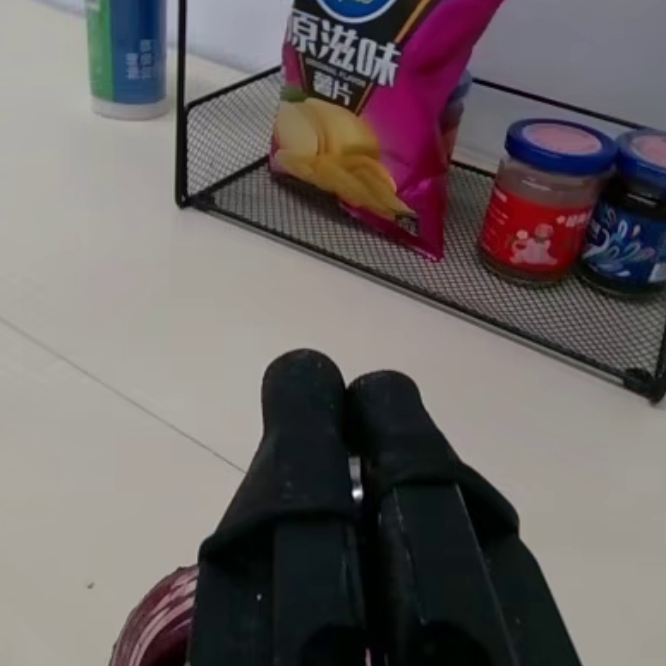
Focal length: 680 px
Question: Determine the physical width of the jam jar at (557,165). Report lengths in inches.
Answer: Around 2.1 inches across.

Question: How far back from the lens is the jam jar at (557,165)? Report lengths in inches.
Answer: Approximately 13.8 inches.

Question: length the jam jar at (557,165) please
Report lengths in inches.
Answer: About 3.5 inches.

